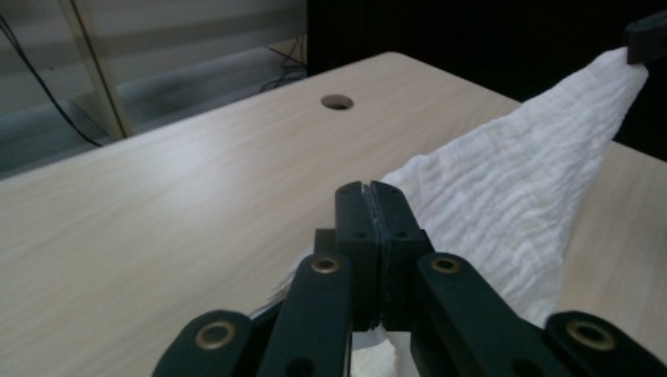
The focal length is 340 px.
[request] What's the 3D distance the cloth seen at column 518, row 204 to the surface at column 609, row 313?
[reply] Best guess: 17.7 cm.
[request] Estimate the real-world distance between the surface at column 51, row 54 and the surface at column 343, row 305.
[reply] I get 143.9 cm.
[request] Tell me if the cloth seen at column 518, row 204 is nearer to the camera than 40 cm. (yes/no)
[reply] Yes.
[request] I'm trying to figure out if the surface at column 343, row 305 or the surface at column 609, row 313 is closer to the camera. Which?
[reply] It's the surface at column 343, row 305.
